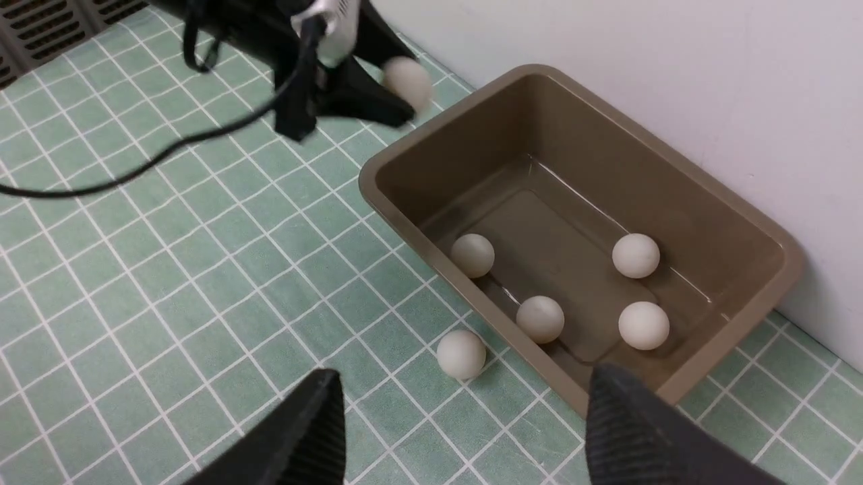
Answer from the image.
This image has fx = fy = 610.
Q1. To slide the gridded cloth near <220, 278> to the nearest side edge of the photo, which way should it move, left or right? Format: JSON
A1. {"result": "left"}

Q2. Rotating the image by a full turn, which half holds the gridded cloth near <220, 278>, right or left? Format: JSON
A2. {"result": "left"}

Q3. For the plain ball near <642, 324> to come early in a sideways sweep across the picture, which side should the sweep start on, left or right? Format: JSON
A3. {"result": "right"}

